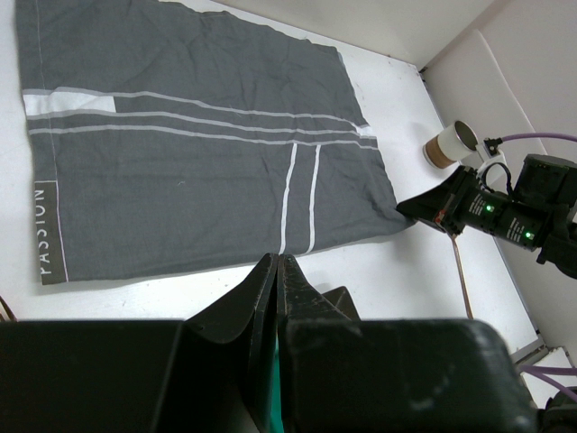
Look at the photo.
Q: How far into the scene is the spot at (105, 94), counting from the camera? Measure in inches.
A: Approx. 15.9 inches
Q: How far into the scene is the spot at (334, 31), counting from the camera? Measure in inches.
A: Approx. 28.6 inches
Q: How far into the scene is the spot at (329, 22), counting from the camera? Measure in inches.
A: Approx. 27.6 inches
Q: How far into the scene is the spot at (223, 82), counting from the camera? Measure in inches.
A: Approx. 19.9 inches
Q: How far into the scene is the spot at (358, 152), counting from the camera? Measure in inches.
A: Approx. 23.8 inches
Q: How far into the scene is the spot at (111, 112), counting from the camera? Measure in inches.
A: Approx. 15.7 inches
